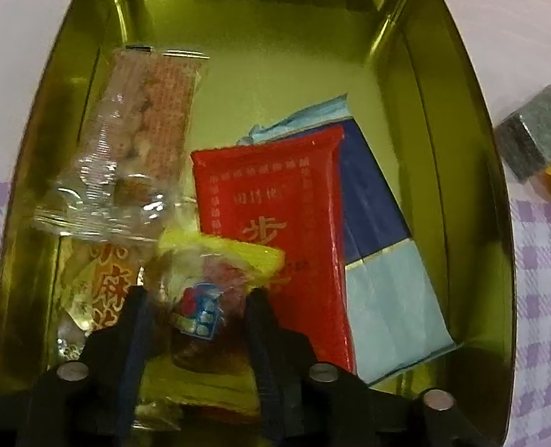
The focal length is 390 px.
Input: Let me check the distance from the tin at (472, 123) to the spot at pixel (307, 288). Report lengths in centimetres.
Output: 9.9
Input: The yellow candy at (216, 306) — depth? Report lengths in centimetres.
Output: 11.2
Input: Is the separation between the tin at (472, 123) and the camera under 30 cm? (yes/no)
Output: Yes.
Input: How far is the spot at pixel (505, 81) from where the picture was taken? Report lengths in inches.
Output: 7.9
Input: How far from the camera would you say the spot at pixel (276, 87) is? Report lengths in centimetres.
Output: 17.7
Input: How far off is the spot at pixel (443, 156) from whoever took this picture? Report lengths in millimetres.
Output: 172
